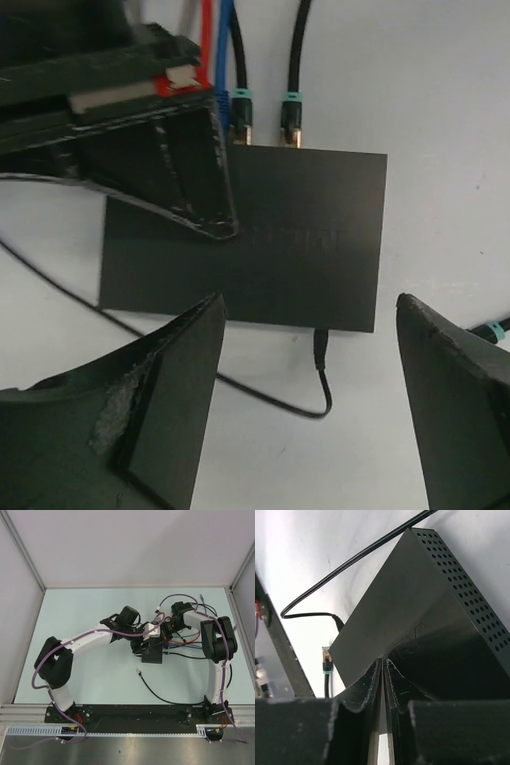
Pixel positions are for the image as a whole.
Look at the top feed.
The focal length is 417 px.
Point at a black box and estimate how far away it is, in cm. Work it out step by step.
Position in the image: (289, 245)
Edges: (103, 221), (379, 244)
Span in pixels = sqrt((379 - 103)^2 + (244 - 221)^2) = 277 px
Real span: about 16.3 cm
Depth = focal length * real span / span in pixels = 417 * 16.3 / 277 = 24.5 cm
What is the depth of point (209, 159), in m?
0.20
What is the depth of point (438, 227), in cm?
25.6
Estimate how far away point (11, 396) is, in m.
0.06
